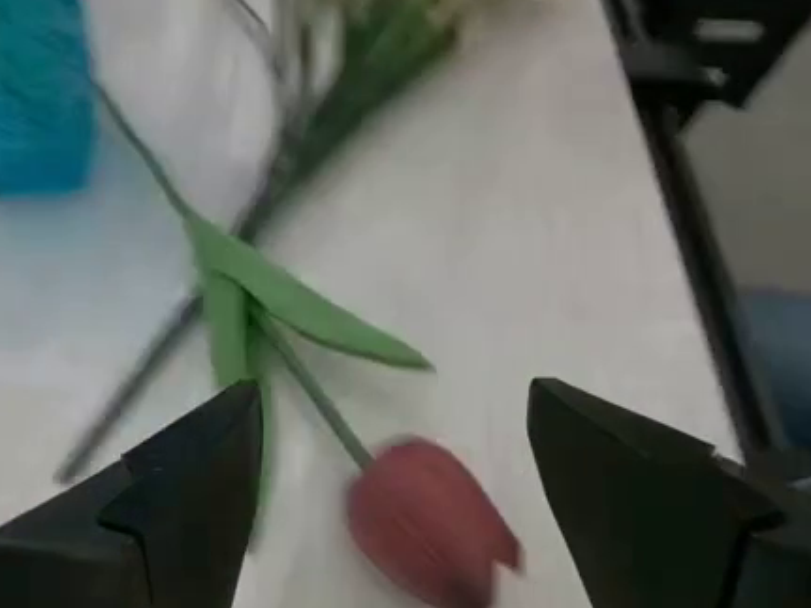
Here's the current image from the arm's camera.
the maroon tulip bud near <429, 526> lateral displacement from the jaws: 0.5 in right
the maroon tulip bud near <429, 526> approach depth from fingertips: 0.8 in
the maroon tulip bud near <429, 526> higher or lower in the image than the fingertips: Lower
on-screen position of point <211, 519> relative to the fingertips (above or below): Below
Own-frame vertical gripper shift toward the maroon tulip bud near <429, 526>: Down
